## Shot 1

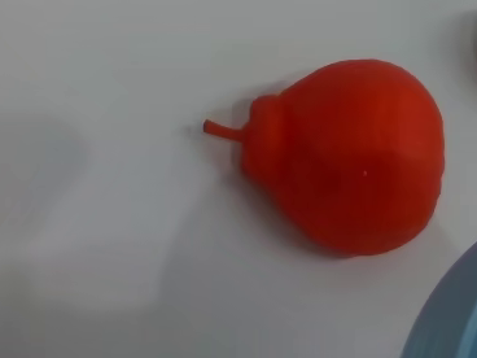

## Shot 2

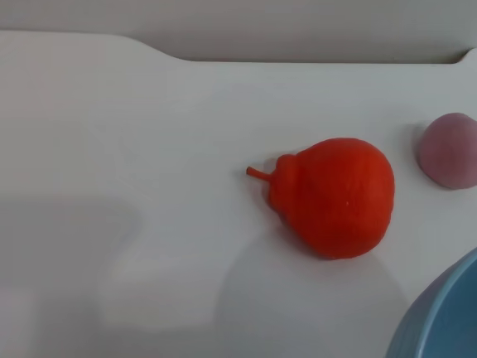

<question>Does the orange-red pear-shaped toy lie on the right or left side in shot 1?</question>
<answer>right</answer>
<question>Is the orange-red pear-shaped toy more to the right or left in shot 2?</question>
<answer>right</answer>
